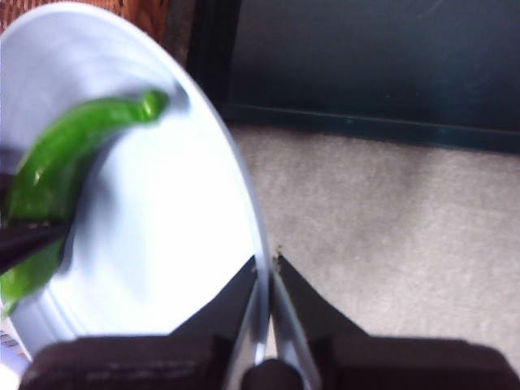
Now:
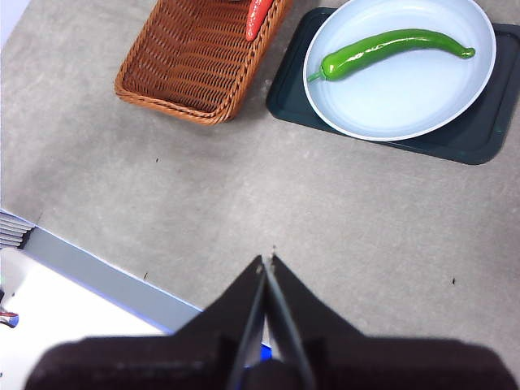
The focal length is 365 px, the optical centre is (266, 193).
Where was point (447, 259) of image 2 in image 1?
out of view
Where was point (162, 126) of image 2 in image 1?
hidden
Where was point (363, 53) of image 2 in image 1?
out of view
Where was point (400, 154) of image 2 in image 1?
[444, 161]
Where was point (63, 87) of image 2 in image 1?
out of view
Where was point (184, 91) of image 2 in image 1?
hidden
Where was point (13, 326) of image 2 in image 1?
out of view
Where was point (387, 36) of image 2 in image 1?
out of view
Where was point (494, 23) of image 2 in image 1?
out of view
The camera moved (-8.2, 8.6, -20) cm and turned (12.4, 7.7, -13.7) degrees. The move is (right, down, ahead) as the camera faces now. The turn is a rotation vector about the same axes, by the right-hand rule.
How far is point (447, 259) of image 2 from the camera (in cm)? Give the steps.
In image 1: out of view, so can't triangulate
Depth by eye ≈ 35.1 cm
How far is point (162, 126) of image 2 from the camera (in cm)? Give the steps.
In image 1: hidden, so can't triangulate
Depth by eye ≈ 52.5 cm
